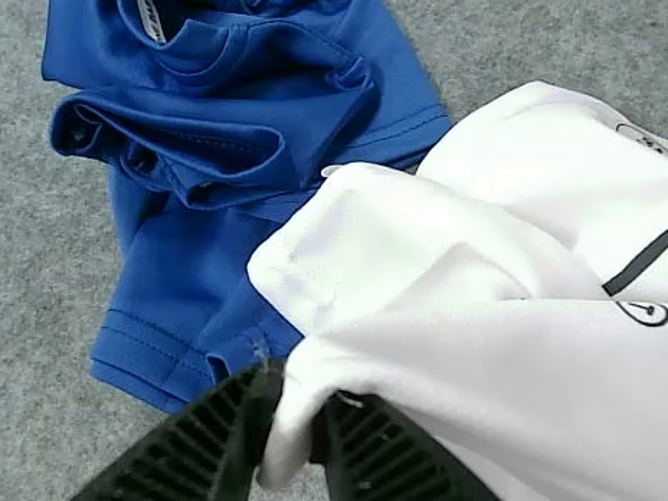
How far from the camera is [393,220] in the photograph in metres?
0.183

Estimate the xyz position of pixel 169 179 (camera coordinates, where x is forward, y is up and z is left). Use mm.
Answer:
(256, 28, 65)

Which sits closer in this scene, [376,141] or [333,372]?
[333,372]

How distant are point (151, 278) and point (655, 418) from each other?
18.0cm

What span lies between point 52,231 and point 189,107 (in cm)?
10.5

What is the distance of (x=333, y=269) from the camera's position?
19.2 centimetres

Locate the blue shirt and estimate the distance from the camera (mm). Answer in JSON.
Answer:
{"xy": [233, 140], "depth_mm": 223}

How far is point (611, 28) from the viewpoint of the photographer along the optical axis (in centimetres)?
25.0

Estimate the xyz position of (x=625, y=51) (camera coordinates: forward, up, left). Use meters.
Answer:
(0.246, 0.073, -0.107)

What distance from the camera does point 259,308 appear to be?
0.239 meters

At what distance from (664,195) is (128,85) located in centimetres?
18.3

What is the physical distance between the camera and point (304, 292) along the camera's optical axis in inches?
7.64

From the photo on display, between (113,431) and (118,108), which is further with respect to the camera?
(113,431)

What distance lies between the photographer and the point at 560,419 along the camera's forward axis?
12.9 centimetres

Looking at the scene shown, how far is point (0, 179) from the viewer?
30.9 cm

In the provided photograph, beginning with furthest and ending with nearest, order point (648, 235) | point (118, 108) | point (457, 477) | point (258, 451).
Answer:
point (118, 108) → point (648, 235) → point (258, 451) → point (457, 477)

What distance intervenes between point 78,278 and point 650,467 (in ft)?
0.767

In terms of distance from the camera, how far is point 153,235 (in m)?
0.261
